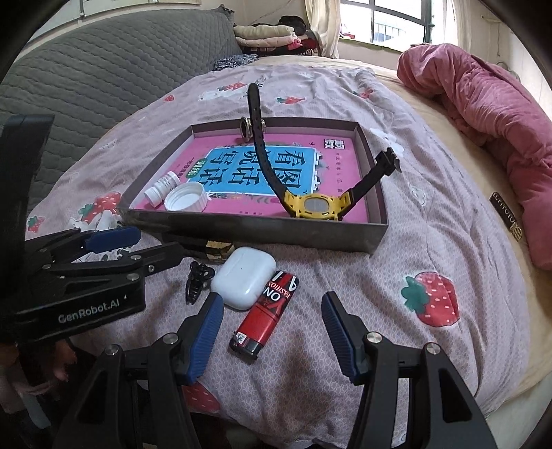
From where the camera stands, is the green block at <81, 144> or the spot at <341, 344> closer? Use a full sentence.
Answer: I'd need a view that shows the green block, and this one doesn't.
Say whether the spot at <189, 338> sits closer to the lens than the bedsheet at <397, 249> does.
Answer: yes
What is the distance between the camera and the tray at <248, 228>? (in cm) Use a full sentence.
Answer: In camera coordinates, the tray at <248, 228> has a depth of 18.8cm.
